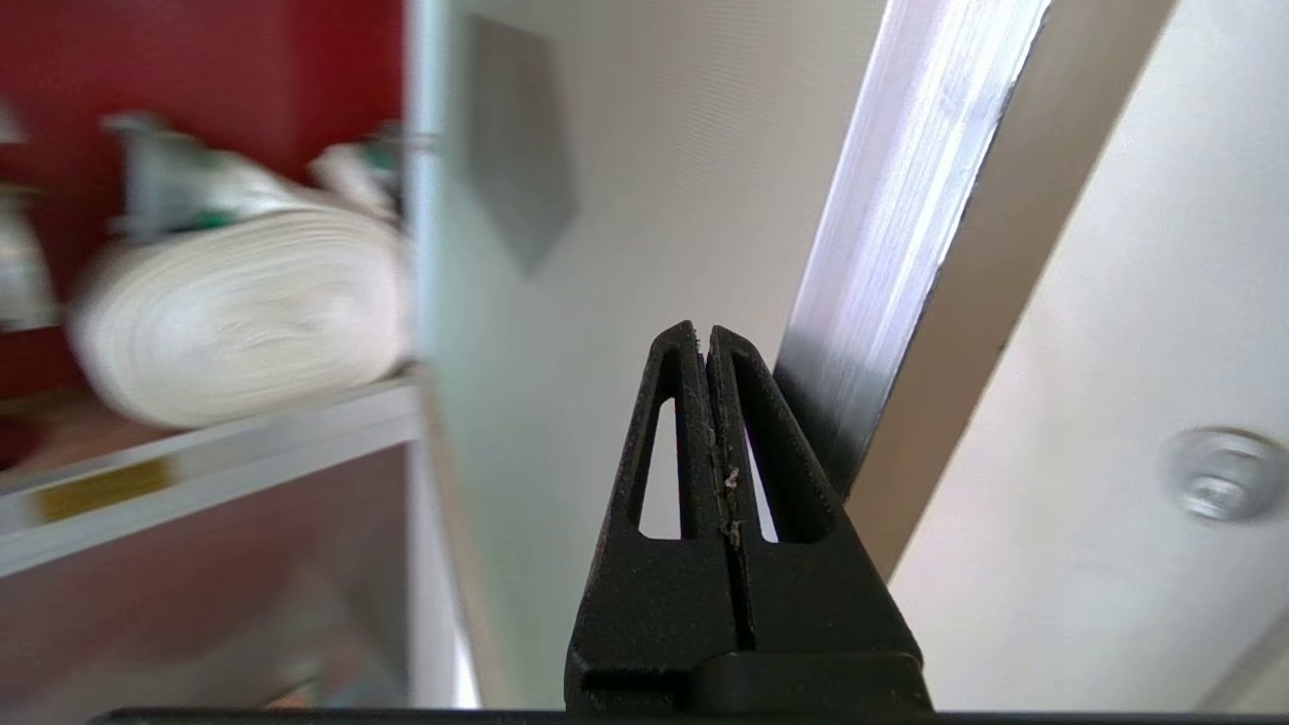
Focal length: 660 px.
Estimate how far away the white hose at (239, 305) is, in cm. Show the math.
Actual size ≈ 18.5 cm
Opposite edges: (223, 228), (262, 411)
Size in the image = √((262 - 223)² + (411 - 228)²) = 187 px
Depth = focal length × actual size / size in the image = 660 × 18.5 / 187 = 65.3 cm
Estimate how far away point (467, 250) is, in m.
0.615
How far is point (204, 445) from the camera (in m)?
0.601
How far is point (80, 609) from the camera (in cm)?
58.5
